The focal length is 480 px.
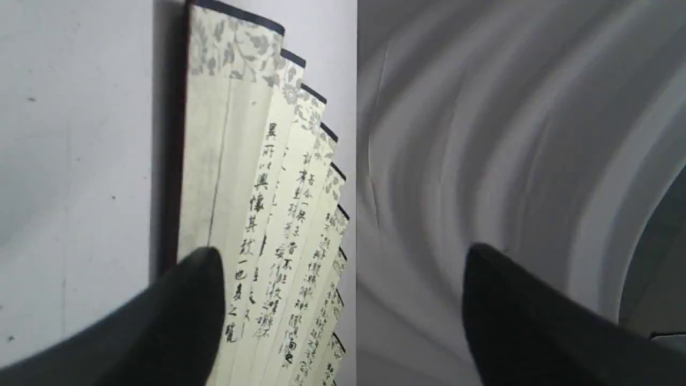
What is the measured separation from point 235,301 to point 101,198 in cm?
11.7

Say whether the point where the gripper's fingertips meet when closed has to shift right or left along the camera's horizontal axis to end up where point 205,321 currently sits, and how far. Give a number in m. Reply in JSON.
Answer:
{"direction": "left", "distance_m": 0.030}

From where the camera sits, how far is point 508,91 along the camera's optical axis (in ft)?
4.395

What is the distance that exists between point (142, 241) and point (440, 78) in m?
1.247

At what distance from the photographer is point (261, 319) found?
0.917 feet

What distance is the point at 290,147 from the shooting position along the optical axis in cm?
27.7

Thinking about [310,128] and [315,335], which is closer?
[310,128]

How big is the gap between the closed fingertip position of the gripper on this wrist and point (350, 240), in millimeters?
430

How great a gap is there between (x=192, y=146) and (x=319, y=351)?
0.341 m

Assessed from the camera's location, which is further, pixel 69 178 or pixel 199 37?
pixel 199 37

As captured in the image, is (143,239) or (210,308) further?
(143,239)

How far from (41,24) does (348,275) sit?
480 mm

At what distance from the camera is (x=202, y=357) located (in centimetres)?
10.2

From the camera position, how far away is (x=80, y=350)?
0.072 m

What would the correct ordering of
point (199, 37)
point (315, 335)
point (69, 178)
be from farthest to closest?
point (315, 335), point (199, 37), point (69, 178)

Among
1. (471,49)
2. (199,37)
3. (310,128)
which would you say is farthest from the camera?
(471,49)

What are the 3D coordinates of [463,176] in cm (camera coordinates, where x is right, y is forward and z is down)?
(37.8, 144.7, 3.5)

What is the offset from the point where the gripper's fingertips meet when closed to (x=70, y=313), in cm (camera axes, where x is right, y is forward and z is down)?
(-7.5, 1.1, 1.1)

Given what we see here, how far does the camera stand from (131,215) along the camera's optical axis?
0.152m

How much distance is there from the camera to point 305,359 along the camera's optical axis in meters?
0.405

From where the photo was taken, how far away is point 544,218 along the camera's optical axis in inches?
58.12

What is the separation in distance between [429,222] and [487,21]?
2.002 feet

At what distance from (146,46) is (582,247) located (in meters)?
1.611

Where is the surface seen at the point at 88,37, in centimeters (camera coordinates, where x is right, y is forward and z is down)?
(-6.4, 12.4, -3.3)

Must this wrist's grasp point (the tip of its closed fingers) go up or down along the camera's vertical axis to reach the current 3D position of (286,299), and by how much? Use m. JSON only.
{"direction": "down", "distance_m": 0.061}

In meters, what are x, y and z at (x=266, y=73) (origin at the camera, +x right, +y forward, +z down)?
(-0.031, 0.207, -0.039)

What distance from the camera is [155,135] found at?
15.9cm
